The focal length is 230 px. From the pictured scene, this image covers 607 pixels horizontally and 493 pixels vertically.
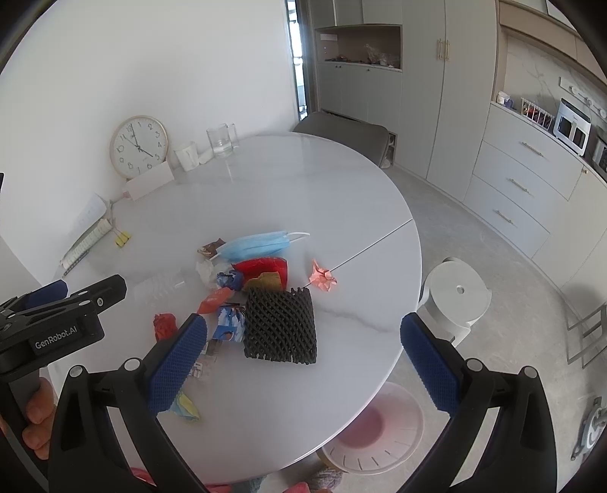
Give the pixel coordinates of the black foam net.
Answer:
(281, 326)

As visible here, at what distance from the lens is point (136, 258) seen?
1.691 feet

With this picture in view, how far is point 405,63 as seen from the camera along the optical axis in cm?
130.9

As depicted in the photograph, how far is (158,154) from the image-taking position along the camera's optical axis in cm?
72.1

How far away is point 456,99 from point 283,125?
1.316m

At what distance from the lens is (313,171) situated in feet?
2.281

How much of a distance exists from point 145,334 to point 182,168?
68.6 centimetres

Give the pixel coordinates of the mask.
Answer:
[258, 245]

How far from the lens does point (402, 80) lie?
4.752ft

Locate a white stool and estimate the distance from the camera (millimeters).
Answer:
[457,296], 702 millimeters

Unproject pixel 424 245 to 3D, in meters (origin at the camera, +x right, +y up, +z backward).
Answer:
(0.814, 0.028, -1.421)

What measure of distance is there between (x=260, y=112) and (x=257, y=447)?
1.147 meters

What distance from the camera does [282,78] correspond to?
0.868 meters

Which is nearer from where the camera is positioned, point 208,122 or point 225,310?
point 225,310

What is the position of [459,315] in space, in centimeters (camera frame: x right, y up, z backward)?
(54.1, -22.5, -65.4)

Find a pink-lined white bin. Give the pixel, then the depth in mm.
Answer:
[374, 429], 555 mm

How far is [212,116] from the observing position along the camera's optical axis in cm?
80.9

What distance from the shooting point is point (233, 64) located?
0.705 metres

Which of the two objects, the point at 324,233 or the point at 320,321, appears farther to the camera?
the point at 324,233

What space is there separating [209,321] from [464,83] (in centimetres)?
195.6
